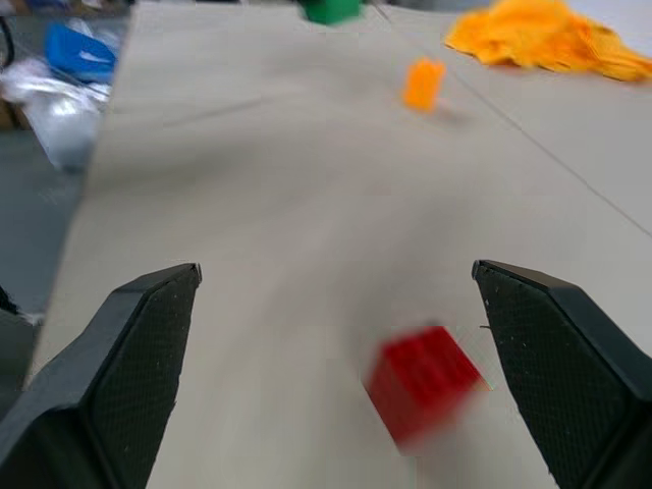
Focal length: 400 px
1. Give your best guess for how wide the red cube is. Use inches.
1.8 in
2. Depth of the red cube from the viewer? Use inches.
6.1 in
